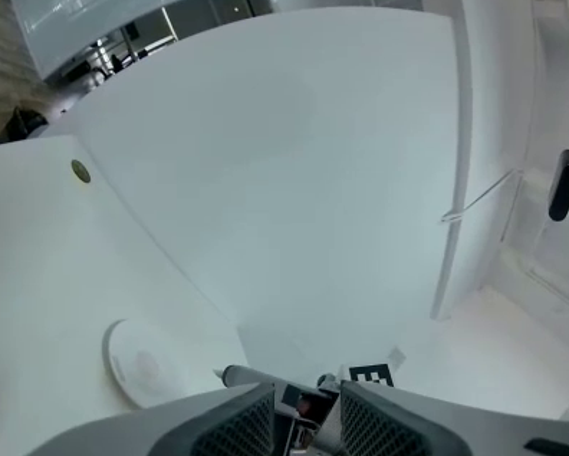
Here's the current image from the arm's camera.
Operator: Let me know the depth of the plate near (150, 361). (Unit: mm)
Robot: 279 mm
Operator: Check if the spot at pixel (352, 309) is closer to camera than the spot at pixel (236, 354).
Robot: no
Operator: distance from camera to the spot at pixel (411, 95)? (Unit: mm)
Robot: 730 mm
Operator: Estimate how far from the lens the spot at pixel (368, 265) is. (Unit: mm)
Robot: 1003 mm
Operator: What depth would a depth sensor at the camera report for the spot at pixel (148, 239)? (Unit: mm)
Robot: 579 mm
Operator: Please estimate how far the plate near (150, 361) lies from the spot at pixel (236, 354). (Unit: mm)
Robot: 423 mm
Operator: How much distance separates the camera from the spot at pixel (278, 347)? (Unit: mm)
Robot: 981 mm
